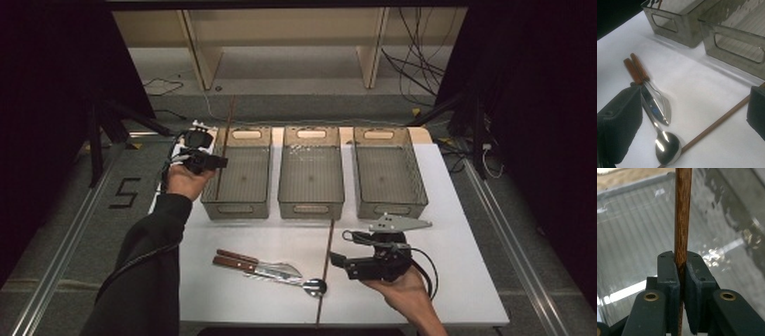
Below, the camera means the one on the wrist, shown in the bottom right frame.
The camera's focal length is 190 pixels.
In this photo, of the point at 655,257 and the point at 654,177, the one closer to the camera is the point at 655,257.
The camera is separated from the point at 701,240 by 9.7 inches.
From where the picture was taken, the point at 648,210 is about 9.9 inches away.
From the viewpoint of this photo, the point at 720,254 is 9.6 inches away.
Relative to the camera, the point at 657,229 sits at a depth of 9.6 inches.
In this image, the depth of the point at 655,181 is roughly 10.8 inches.
